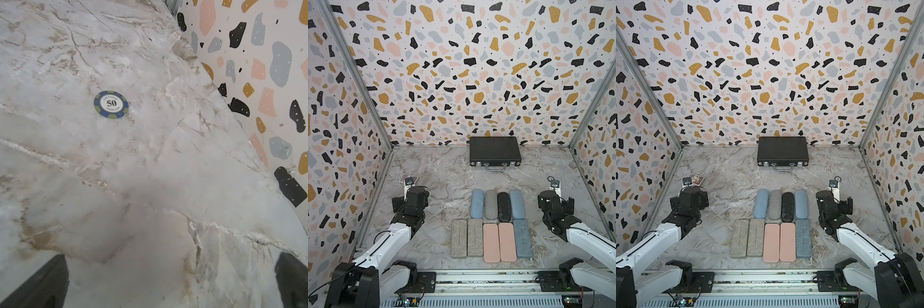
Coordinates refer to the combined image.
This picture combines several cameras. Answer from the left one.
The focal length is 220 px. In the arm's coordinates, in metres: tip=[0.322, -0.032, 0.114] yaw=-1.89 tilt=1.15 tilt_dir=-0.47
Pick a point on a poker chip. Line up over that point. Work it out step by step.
Poker chip: at (111, 104)
Where the gripper would land: (134, 291)
Error right in the picture ~ -0.051 m
Error up in the picture ~ 0.175 m
Picture right, in the arm's axes = (cos(yaw), sin(yaw)) = (cos(-1.89), sin(-1.89)) = (-0.314, -0.949)
Picture up, in the arm's axes = (-sin(yaw), cos(yaw)) = (0.949, -0.314)
Move = error right * picture right + error up * picture up = -0.051 * (-0.314, -0.949) + 0.175 * (0.949, -0.314) = (0.182, -0.007) m
New position = tip + move = (0.322, -0.032) + (0.182, -0.007) = (0.504, -0.039) m
Distance to move = sqrt(0.182**2 + (-0.007)**2) = 0.182 m
Lined up to begin with (within 0.02 m)? 0.182 >= 0.02, so no
